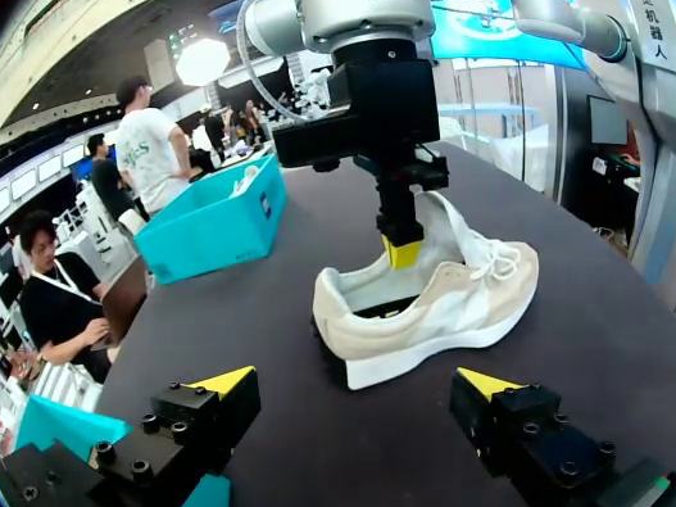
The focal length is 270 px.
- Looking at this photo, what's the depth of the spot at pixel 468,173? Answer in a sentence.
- The distance between the lens and the spot at pixel 468,173 is 0.676 m.
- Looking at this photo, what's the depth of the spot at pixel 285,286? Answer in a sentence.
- The distance between the lens and the spot at pixel 285,286 is 0.438 m.
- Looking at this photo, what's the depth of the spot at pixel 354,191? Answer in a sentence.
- The distance between the lens and the spot at pixel 354,191 is 0.718 m.
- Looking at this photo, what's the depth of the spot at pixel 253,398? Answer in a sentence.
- The distance between the lens and the spot at pixel 253,398 is 0.096 m.
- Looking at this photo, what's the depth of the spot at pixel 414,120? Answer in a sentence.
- The distance between the lens and the spot at pixel 414,120 is 0.160 m.
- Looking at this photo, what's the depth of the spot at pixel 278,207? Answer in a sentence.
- The distance between the lens and the spot at pixel 278,207 is 0.689 m.
